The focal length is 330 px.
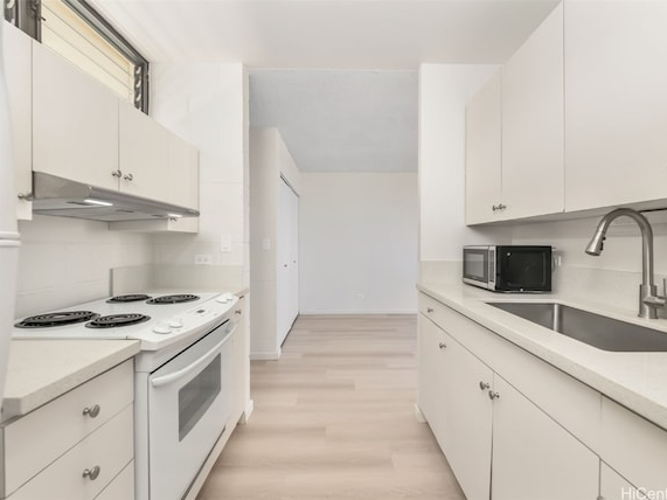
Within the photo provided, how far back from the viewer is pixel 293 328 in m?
4.68

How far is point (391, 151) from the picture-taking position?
4.69m

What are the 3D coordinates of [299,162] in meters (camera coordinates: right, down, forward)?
(-0.52, -1.36, 5.17)

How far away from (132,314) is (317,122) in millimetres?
3064

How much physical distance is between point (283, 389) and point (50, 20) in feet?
8.77

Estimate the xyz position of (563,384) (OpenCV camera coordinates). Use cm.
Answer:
(55, 32, 78)

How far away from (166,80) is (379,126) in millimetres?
2345

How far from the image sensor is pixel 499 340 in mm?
1099

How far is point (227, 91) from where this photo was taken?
2.31 meters

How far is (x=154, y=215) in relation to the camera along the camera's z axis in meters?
1.74

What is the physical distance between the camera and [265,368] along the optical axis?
10.7 feet

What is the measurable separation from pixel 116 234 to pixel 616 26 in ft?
8.22

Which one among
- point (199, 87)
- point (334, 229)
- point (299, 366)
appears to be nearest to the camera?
point (199, 87)

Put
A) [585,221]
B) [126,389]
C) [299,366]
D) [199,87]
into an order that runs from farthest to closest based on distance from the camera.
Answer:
1. [299,366]
2. [199,87]
3. [585,221]
4. [126,389]

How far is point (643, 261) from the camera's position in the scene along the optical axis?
45.6 inches

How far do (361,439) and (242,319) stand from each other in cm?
107

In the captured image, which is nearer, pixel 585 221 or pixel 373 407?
pixel 585 221

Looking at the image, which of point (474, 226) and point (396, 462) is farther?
point (474, 226)

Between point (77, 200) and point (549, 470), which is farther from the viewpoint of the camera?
point (77, 200)

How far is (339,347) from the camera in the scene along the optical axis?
3.83 meters

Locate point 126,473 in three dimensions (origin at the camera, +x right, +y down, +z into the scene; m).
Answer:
(-0.66, 0.71, 1.08)

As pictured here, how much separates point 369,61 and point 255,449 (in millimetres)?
2588

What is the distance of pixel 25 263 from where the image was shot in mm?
1430
